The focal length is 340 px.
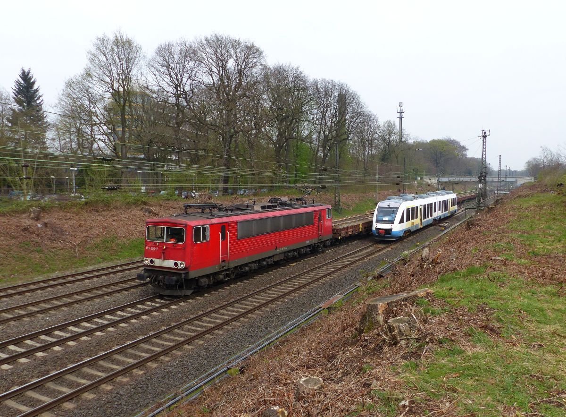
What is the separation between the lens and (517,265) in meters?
9.39

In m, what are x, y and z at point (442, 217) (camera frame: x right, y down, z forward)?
(15.99, 0.85, 34.53)

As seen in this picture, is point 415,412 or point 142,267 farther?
point 142,267

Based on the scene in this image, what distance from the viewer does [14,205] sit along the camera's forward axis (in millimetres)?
18484

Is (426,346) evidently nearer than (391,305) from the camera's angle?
Yes

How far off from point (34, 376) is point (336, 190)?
35.0 meters

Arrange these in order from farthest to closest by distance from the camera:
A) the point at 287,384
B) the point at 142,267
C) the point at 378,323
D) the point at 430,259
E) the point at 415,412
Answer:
1. the point at 142,267
2. the point at 430,259
3. the point at 378,323
4. the point at 287,384
5. the point at 415,412

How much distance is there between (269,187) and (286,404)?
1382 inches

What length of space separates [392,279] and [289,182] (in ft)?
109

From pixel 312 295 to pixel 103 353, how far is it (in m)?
7.04

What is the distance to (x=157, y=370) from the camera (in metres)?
7.50

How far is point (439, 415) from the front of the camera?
3.85 meters

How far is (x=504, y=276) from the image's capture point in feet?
27.6

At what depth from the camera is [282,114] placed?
40.2m

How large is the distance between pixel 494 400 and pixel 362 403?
1.52 meters

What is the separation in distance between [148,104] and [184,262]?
26.1m

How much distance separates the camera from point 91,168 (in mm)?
23297

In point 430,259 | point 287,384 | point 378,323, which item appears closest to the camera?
point 287,384

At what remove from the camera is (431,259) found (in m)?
11.5

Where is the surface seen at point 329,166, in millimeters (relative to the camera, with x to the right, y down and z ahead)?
(6543, -5787, 48062)

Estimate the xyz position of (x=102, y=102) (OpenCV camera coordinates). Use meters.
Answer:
(-14.80, -8.64, 28.20)

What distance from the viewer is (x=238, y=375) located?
667 centimetres

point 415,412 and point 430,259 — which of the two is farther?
point 430,259
